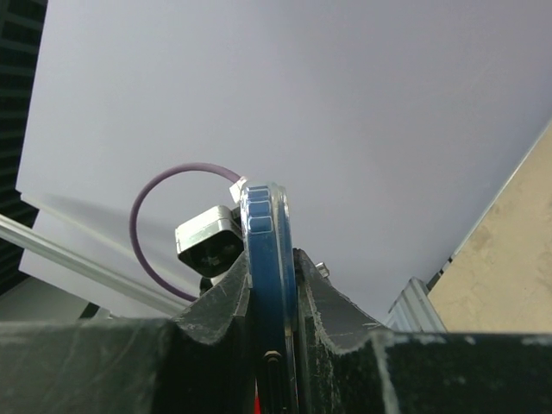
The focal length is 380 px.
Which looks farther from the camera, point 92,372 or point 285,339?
point 285,339

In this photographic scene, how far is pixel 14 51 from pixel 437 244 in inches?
110.07

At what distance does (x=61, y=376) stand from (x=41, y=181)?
1021 mm

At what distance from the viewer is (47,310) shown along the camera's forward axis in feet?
10.756

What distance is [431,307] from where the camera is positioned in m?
0.681

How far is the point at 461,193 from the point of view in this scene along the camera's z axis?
0.715 m

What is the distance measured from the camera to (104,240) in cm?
91.3

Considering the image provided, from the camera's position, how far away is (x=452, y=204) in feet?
2.377

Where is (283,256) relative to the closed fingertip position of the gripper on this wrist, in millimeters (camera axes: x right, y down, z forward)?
(3, -14, -39)

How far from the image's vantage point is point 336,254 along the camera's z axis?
2.630ft

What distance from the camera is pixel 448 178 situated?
710 millimetres

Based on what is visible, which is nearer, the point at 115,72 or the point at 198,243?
the point at 198,243

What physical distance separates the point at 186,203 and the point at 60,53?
396 mm

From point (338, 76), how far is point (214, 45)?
0.238 metres

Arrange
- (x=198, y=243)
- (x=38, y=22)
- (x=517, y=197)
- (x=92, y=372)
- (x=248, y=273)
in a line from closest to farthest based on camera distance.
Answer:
1. (x=92, y=372)
2. (x=248, y=273)
3. (x=198, y=243)
4. (x=517, y=197)
5. (x=38, y=22)

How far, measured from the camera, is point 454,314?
617 mm

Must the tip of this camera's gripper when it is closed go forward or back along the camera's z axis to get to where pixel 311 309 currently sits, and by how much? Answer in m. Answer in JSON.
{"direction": "back", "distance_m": 0.061}

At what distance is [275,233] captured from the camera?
0.108m

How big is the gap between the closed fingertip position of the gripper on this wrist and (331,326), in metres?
0.074

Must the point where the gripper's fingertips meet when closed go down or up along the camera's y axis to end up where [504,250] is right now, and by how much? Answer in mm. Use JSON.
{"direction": "down", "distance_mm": 40}

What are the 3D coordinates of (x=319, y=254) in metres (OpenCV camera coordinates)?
(0.094, 0.104, 0.809)

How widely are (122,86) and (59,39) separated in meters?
0.157

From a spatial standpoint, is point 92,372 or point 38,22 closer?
point 92,372

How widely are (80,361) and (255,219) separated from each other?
78mm

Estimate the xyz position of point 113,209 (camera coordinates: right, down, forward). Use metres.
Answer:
(-0.380, 0.005, 0.876)

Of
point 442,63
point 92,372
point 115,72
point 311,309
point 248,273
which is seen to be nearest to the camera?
point 92,372

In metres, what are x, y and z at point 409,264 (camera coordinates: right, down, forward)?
(0.280, 0.120, 0.780)
